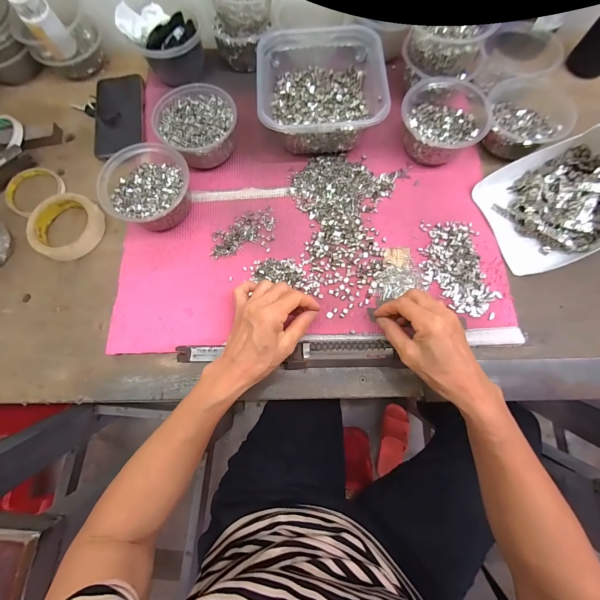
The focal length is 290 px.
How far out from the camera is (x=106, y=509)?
282 millimetres

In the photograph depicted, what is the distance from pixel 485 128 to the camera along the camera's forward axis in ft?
1.271

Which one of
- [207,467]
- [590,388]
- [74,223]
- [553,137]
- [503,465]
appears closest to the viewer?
[503,465]

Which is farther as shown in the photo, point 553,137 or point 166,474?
point 553,137

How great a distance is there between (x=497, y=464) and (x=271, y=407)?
0.404 m

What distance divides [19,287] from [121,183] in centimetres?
20.7

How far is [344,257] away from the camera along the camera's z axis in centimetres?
39.9

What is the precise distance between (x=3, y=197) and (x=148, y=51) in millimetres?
315

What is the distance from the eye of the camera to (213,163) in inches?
17.07

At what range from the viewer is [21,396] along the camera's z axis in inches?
14.70

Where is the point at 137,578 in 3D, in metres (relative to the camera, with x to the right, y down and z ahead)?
(-0.144, 0.246, 0.259)

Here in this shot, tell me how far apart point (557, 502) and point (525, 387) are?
0.123m

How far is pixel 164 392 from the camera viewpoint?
371 millimetres

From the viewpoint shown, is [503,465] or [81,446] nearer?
[503,465]

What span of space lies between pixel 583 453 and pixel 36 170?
5.275 ft

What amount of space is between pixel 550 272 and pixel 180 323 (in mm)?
501

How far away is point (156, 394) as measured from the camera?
1.215 feet

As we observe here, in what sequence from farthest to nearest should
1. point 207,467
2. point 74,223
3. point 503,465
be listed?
1. point 207,467
2. point 74,223
3. point 503,465

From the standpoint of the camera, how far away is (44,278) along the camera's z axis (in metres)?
0.414

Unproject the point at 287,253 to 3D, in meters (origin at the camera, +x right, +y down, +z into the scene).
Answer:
(-0.018, -0.064, 0.406)

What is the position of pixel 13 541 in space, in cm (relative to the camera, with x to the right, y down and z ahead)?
(-35.8, 30.2, 36.5)

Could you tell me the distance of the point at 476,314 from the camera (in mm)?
372

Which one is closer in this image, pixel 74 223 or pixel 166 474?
pixel 166 474
